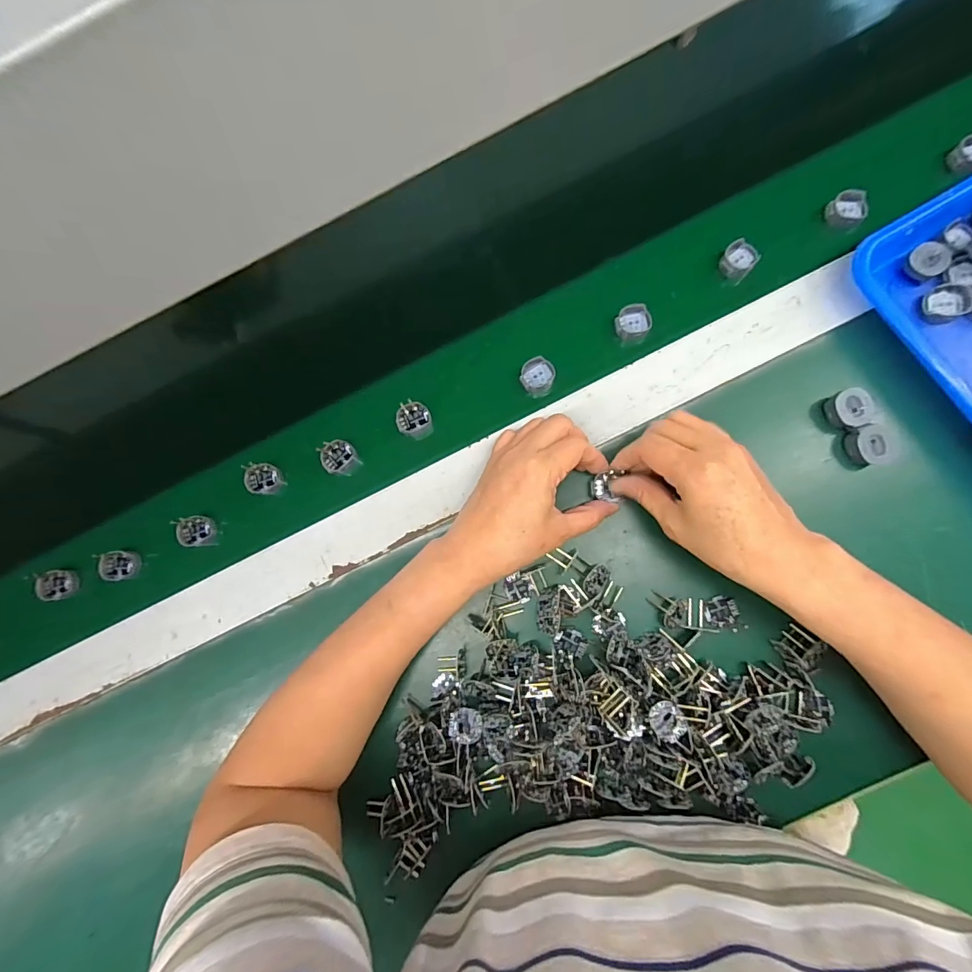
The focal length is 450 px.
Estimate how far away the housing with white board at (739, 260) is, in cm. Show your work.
Edge pixels: (752, 245), (724, 277)
Physical span ≈ 3.6 cm
Span in the image = sqrt((752 - 724)^2 + (277 - 245)^2) = 43 px
Depth = focal length * physical span / span in the image = 450 * 3.6 / 43 = 37.7 cm
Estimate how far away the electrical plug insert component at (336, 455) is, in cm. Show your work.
Edge pixels: (319, 459), (360, 459)
Physical span ≈ 3.6 cm
Span in the image = 360 - 319 = 41 px
Depth = focal length * physical span / span in the image = 450 * 3.6 / 41 = 39.5 cm
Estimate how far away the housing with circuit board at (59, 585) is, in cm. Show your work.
Edge pixels: (33, 585), (79, 585)
Physical span ≈ 4.2 cm
Span in the image = 79 - 33 = 46 px
Depth = focal length * physical span / span in the image = 450 * 4.2 / 46 = 41.1 cm
